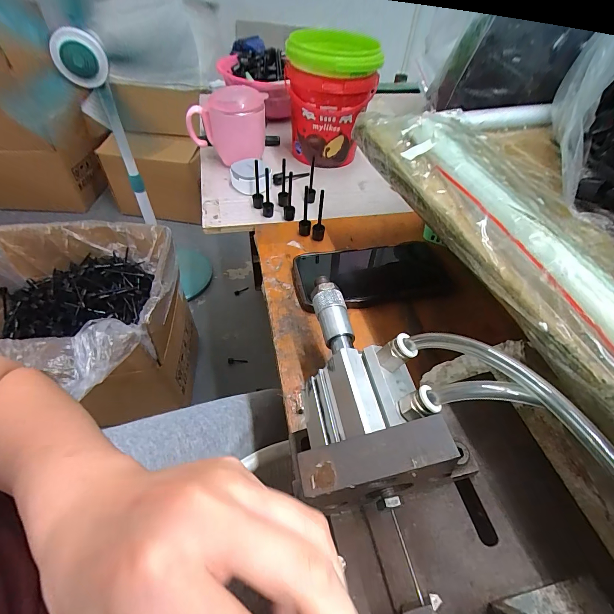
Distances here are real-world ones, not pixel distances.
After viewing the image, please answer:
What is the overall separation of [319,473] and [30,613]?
28.0 centimetres

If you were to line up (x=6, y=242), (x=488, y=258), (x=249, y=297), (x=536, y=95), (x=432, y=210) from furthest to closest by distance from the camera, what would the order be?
1. (x=249, y=297)
2. (x=6, y=242)
3. (x=536, y=95)
4. (x=432, y=210)
5. (x=488, y=258)

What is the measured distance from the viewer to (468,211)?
0.21m

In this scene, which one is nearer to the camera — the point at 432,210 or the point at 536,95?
the point at 432,210

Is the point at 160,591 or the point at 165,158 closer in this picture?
the point at 160,591

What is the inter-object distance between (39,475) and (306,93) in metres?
0.48

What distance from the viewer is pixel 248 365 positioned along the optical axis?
1.10 meters

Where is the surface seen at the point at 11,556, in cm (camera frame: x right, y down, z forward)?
(-22.1, 18.7, 24.5)

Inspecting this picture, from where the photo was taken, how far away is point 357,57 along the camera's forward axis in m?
0.42

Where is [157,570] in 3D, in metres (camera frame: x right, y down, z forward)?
(-0.045, 0.079, 0.098)

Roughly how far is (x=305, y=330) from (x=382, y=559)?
18.3 centimetres

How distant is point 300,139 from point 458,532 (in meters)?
0.50

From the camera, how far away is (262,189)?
0.47 m

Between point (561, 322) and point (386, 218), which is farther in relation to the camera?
point (386, 218)

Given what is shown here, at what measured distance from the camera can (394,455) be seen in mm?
144

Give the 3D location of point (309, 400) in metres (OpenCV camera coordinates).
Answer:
(0.002, 0.059, 0.208)

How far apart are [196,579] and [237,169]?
18.12 inches

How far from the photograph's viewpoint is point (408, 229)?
0.42m

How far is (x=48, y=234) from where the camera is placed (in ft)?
2.67

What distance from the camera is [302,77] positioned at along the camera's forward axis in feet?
1.42

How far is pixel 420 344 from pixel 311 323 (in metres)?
0.15

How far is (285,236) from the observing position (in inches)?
15.86

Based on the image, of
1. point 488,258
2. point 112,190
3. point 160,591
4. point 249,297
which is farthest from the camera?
point 112,190
